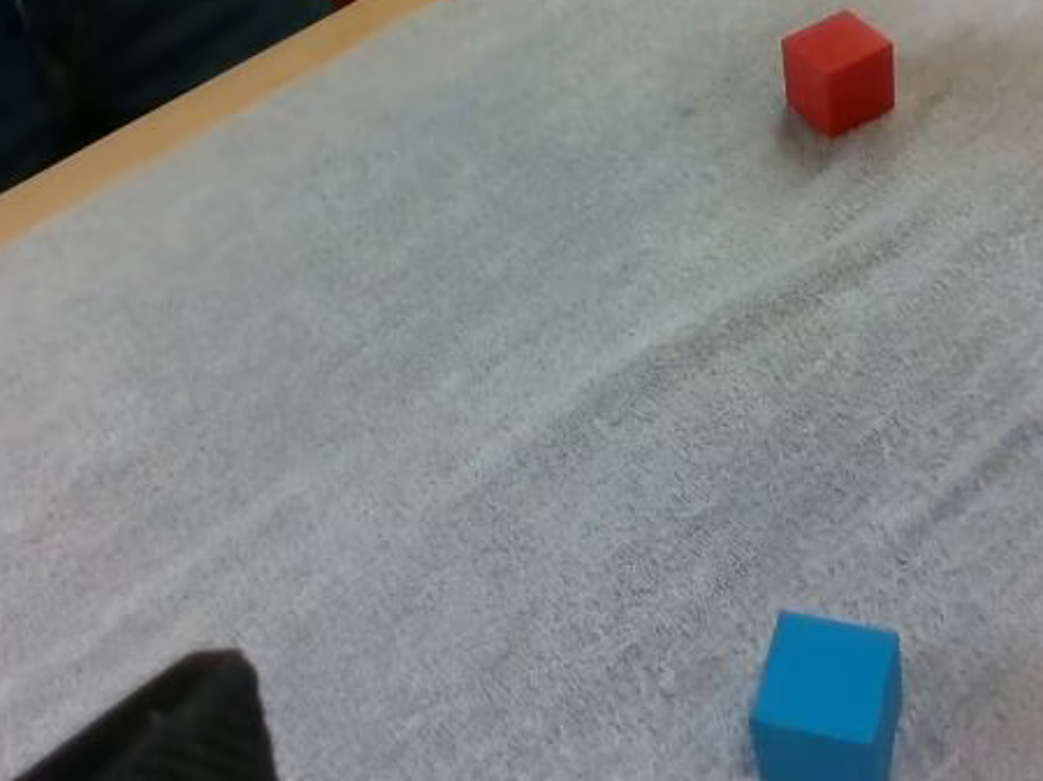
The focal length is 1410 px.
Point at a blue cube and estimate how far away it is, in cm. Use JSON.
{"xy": [823, 719], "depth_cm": 41.4}
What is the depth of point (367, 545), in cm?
52.0
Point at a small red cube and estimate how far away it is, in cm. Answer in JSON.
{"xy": [840, 59], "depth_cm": 62.9}
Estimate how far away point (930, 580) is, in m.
0.48
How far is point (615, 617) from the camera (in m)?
0.49
